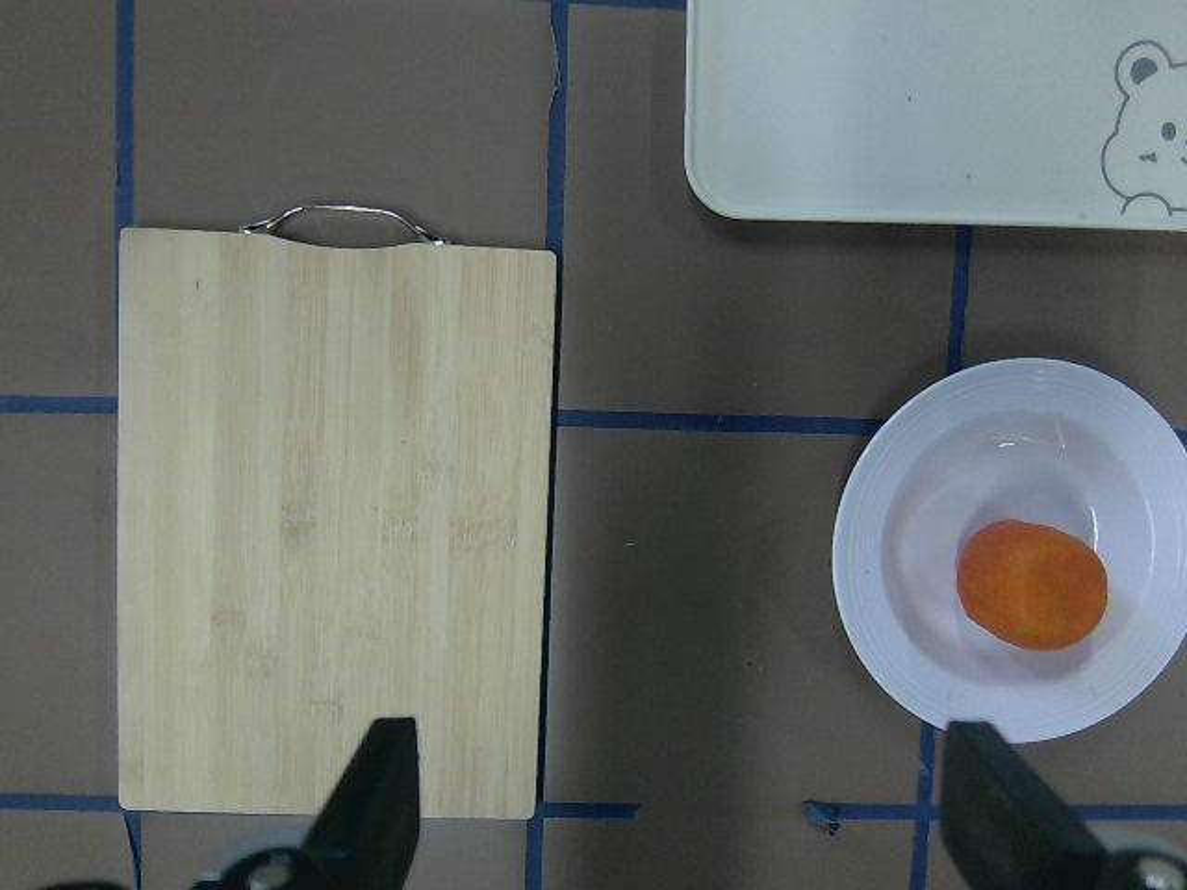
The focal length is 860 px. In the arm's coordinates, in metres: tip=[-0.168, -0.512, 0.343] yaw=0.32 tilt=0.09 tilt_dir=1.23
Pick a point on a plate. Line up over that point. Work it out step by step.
Plate: at (1035, 440)
Spot straight below the gripper: (593, 518)
Gap right in the picture ~ 0.260 m
Gap up in the picture ~ 0.041 m
Picture right, in the arm's axes = (cos(yaw), sin(yaw)) = (cos(0.32), sin(0.32)) = (0.949, 0.315)
Picture up, in the arm's axes = (-sin(yaw), cos(yaw)) = (-0.315, 0.949)
Move = gap right * picture right + gap up * picture up = 0.260 * (0.949, 0.315) + 0.041 * (-0.315, 0.949) = (0.234, 0.121) m
Target = tip + move = (-0.168, -0.512) + (0.234, 0.121) = (0.066, -0.391) m
Distance to move = sqrt(0.234**2 + 0.121**2) = 0.263 m
Already lined up (within 0.02 m)? 0.263 >= 0.02, so no
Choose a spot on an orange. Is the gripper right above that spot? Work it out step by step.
Orange: at (1032, 583)
Spot straight below the gripper: (593, 518)
Gap right in the picture ~ 0.231 m
Gap up in the picture ~ -0.032 m
Picture right, in the arm's axes = (cos(yaw), sin(yaw)) = (cos(0.32), sin(0.32)) = (0.949, 0.315)
Picture up, in the arm's axes = (-sin(yaw), cos(yaw)) = (-0.315, 0.949)
Move = gap right * picture right + gap up * picture up = 0.231 * (0.949, 0.315) + (-0.032) * (-0.315, 0.949) = (0.229, 0.042) m
Target = tip + move = (-0.168, -0.512) + (0.229, 0.042) = (0.061, -0.470) m
Distance to move = sqrt(0.229**2 + 0.042**2) = 0.233 m
Lined up (within 0.02 m)? 0.233 >= 0.02, so no
